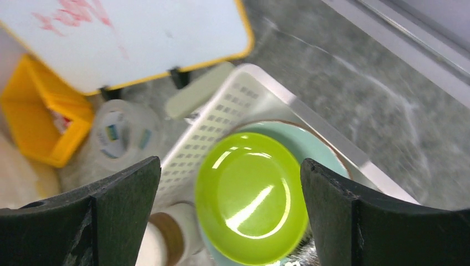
**Question:** Could you estimate how far the green plate at (250, 202) is from the fingertips of the gripper?
**Answer:** 15.9 cm

**Question:** Is the tape roll leftwards compared to the claw?
**Answer:** Yes

**Question:** How far does the arm still need to advance before the fingertips are even with the tape roll?
**Answer:** 18.1 cm

